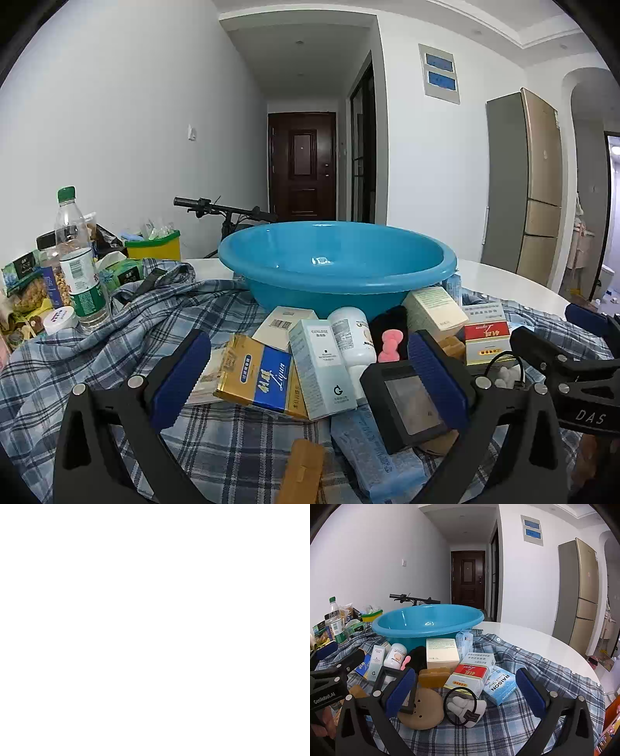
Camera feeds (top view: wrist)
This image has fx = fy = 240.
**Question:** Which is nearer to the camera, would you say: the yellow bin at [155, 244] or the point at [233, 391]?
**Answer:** the point at [233, 391]

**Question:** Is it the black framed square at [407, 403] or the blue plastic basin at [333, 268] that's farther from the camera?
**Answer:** the blue plastic basin

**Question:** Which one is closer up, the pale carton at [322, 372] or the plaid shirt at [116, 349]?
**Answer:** the pale carton

